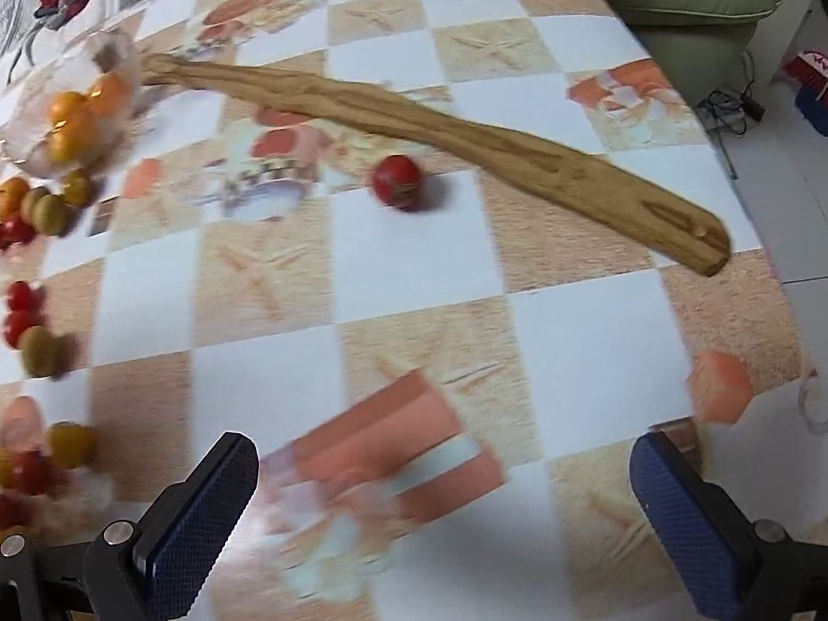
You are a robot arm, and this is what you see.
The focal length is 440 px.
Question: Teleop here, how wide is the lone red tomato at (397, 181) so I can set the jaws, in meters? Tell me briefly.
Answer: I'd say 0.02 m.

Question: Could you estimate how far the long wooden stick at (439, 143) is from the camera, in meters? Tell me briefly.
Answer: About 0.19 m.

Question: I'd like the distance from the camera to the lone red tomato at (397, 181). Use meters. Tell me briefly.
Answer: 0.17 m.

